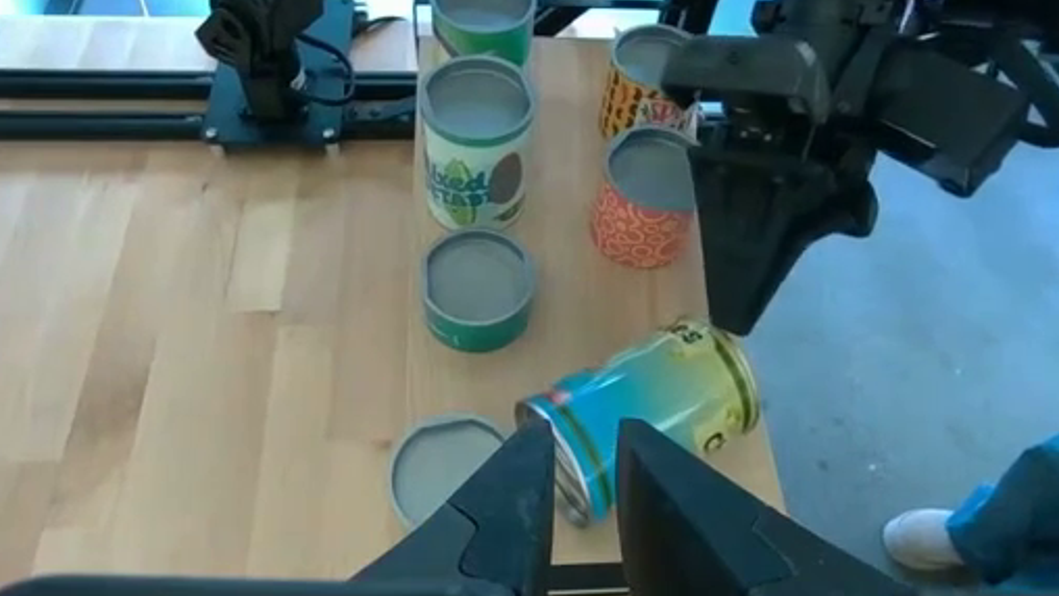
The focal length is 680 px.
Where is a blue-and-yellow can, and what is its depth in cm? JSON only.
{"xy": [680, 384], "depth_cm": 31.6}
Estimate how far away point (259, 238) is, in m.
0.60
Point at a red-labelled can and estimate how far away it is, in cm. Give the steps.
Location: (643, 217)
Opposite edges: (629, 266), (665, 128)
Apparent size = sqrt((665 - 629)^2 + (266 - 128)^2) = 143 px
True size ≈ 8.4 cm
Depth = focal length * true size / apparent size = 680 * 8.4 / 143 = 39.9 cm
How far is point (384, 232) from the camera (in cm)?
60.9
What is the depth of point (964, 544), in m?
1.10
